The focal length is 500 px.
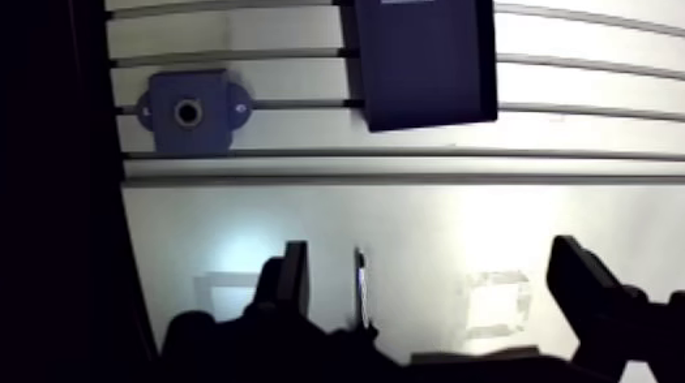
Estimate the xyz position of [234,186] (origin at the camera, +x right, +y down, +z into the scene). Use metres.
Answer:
(-0.110, -0.005, 0.501)

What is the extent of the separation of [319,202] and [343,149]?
0.196 feet

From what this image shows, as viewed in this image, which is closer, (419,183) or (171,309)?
(419,183)

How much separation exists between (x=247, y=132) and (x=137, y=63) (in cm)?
13.5

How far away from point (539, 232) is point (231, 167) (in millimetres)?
342

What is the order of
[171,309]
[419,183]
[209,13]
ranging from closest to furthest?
[209,13] < [419,183] < [171,309]

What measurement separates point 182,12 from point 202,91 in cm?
8.3

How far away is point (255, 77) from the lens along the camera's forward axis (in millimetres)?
470

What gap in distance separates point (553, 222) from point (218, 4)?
42.1cm

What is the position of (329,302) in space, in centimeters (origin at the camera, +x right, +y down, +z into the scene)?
(-1.5, 12.6, 55.8)

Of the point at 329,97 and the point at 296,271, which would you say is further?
the point at 329,97

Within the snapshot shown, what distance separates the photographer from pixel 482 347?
592mm

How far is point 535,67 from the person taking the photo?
18.45 inches

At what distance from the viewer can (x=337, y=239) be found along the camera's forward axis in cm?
52.8

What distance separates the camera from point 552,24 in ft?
1.478

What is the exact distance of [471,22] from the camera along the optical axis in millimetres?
445

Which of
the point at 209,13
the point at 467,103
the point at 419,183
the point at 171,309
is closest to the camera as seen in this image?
the point at 209,13

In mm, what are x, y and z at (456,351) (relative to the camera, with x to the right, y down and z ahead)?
(142, 199, 593)

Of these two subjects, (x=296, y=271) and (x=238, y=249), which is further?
(x=238, y=249)

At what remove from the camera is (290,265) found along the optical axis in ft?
0.478

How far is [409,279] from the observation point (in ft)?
1.801

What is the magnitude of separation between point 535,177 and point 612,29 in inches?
7.25

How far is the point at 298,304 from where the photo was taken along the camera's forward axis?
0.131m
